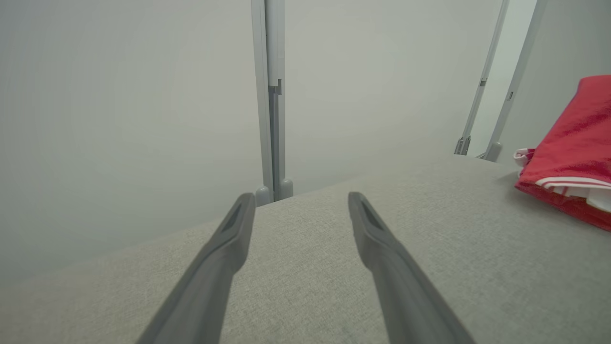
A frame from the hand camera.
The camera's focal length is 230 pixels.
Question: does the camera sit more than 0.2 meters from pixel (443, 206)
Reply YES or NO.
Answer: YES

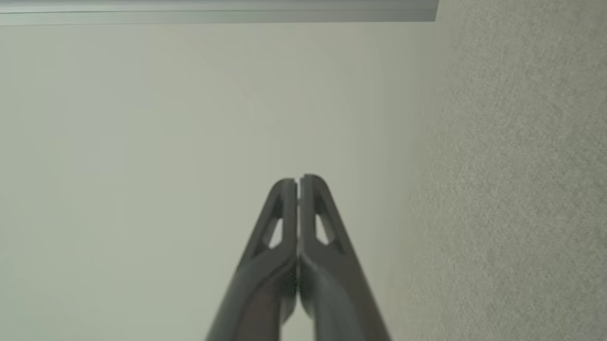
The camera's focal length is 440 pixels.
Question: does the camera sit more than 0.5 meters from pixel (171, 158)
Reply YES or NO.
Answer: YES

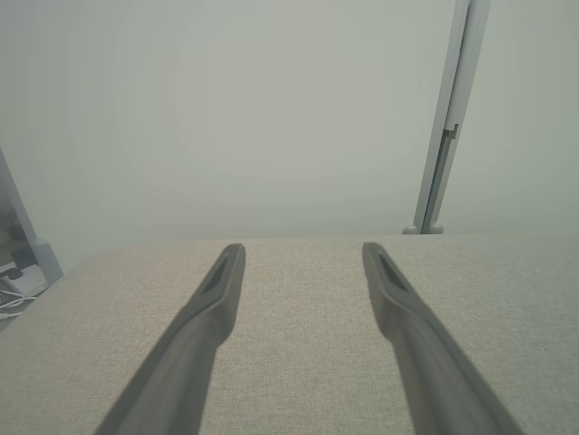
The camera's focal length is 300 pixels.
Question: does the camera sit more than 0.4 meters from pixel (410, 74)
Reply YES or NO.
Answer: YES

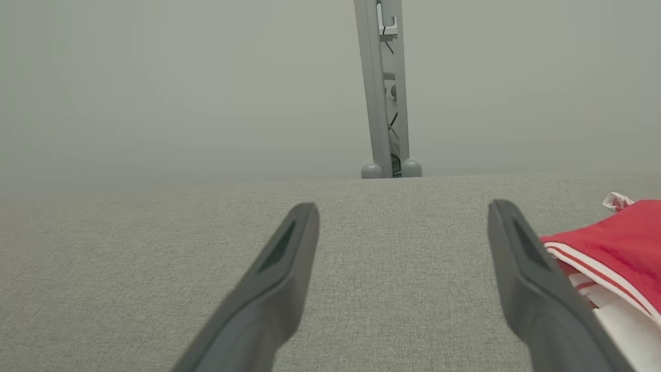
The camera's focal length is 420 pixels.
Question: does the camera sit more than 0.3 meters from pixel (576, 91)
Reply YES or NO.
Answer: YES

